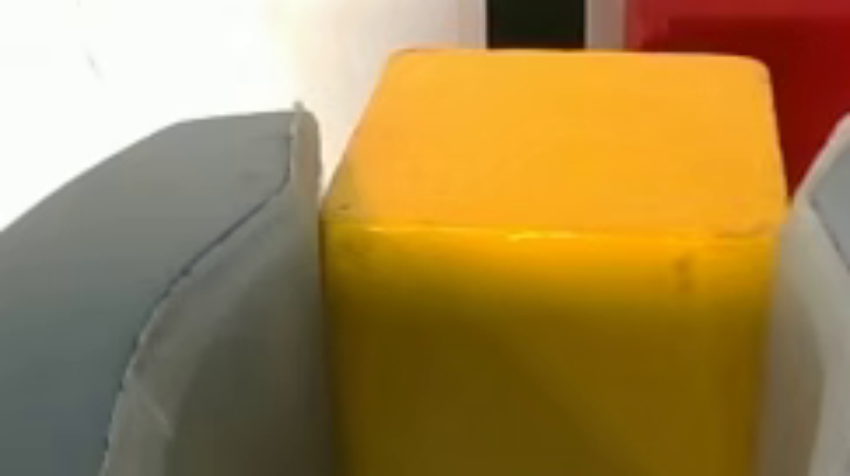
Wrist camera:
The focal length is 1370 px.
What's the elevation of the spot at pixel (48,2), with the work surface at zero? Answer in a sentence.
It's 0.0 inches up.
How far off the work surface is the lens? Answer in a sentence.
It's 9.3 inches up.
